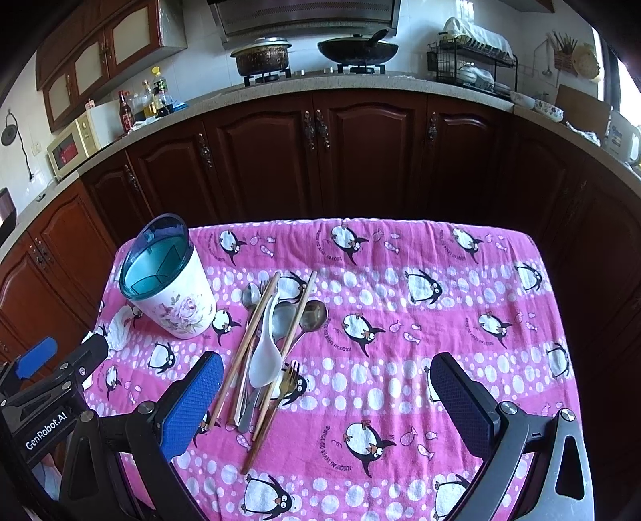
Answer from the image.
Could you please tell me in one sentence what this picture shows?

A kitchen with dark wooden cabinets is seen from a gripper camera, with spoons, chopsticks and a floral container lying on a pink penguin-print cloth.

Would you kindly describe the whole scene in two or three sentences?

In the foreground, a pink cloth printed with penguins holds a pile of spoons and chopsticks beside a tipped-over floral container, with black and blue gripper jaws reaching in from both sides. Behind it, reddish-brown cabinets curve around the kitchen beneath a pale countertop. A pot, a pan, some bottles and a dish rack sit along the counter.

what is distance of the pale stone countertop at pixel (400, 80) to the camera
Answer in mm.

570

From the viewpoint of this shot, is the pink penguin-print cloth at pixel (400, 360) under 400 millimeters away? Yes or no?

yes

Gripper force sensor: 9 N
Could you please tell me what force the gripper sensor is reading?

The gripper force sensor is reading 9 N.

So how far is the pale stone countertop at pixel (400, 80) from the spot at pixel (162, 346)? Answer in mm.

941

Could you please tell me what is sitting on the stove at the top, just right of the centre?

It is a dark frying pan with a black handle.

